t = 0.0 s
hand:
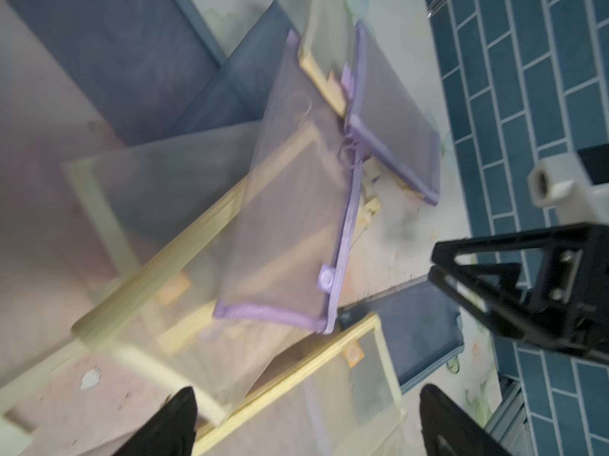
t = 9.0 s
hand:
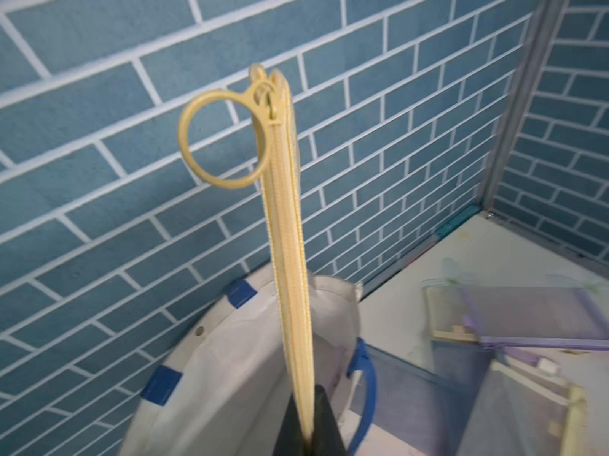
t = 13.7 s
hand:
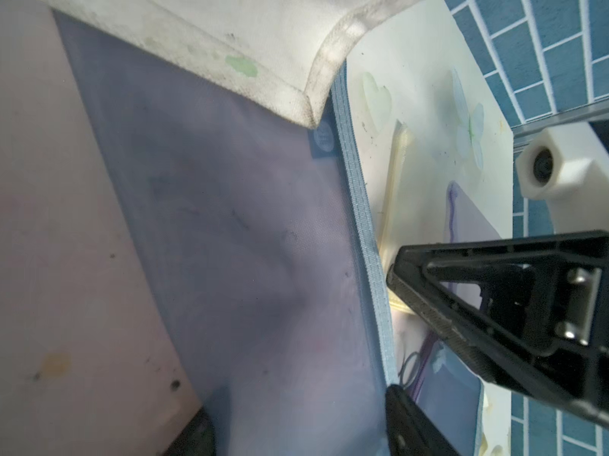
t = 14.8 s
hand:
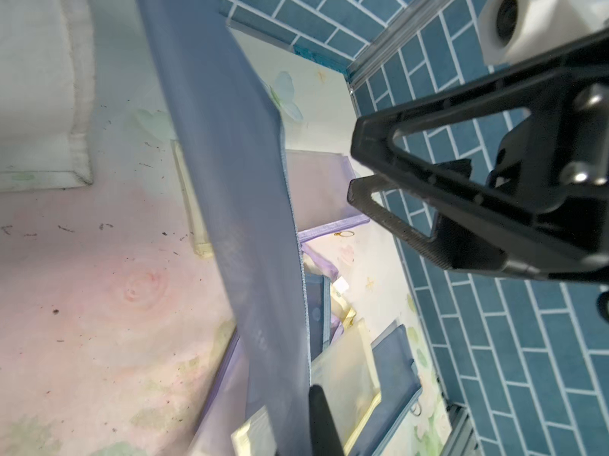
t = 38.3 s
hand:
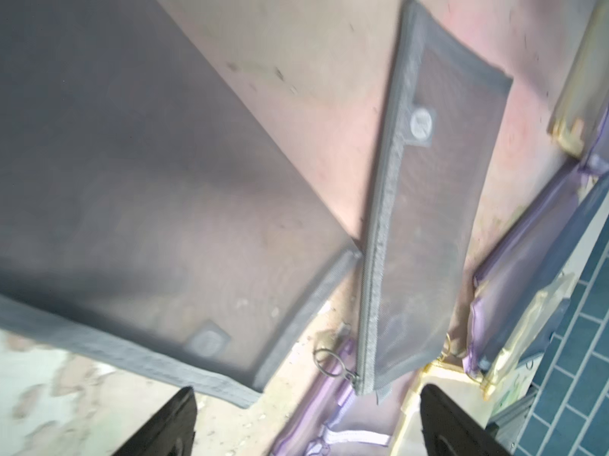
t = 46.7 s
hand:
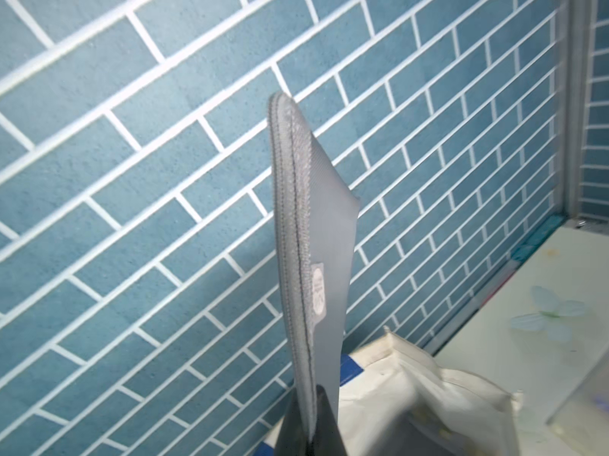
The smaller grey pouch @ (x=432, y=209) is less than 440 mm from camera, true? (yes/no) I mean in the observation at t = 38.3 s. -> Yes.
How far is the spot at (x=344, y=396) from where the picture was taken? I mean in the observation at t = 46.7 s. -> 337 mm.
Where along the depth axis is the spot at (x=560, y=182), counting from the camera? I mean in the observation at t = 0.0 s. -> 180 mm.
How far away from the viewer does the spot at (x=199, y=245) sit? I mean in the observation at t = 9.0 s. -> 343 mm.
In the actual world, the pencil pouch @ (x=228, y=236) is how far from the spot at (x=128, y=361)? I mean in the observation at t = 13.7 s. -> 46 mm.
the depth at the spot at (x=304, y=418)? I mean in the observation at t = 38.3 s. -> 192 mm.
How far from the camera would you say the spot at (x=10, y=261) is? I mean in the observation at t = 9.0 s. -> 248 mm.
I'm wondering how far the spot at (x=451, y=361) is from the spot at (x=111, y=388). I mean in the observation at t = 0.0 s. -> 420 mm.
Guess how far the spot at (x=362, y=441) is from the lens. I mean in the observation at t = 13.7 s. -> 134 mm.
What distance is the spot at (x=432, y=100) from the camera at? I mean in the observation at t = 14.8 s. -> 90 mm.
